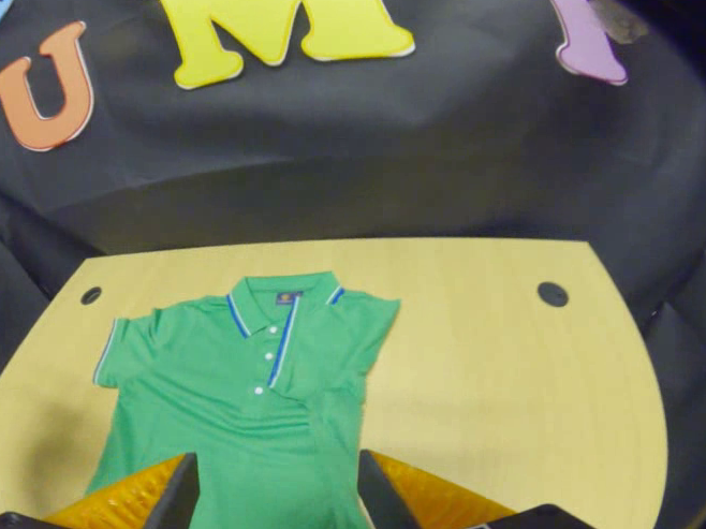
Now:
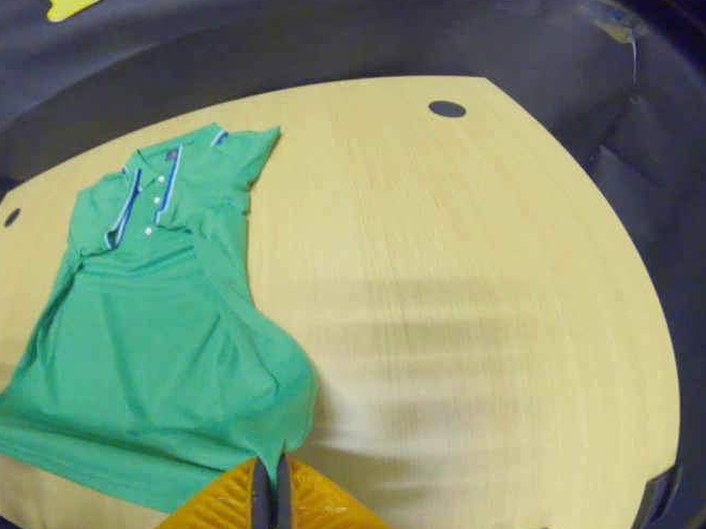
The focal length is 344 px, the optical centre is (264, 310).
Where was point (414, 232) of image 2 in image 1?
[503, 445]
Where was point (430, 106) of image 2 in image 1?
[539, 289]
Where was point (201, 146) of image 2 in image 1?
[317, 300]
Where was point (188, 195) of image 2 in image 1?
[303, 362]
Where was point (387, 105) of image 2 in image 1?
[501, 283]
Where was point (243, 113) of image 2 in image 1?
[361, 262]
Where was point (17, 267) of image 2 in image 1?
[95, 364]
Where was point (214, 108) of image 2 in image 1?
[331, 245]
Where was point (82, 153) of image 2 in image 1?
[178, 248]
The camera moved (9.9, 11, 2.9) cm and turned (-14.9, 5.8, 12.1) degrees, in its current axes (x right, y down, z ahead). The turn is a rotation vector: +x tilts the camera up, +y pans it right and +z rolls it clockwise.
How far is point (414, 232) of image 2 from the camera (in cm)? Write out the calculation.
In image 1: (503, 445)
Lens distortion: too large to triangulate
Depth ~ 28.1 cm
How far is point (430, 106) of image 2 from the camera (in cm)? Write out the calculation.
In image 1: (539, 289)
Lens distortion: too large to triangulate
Depth ~ 35.9 cm
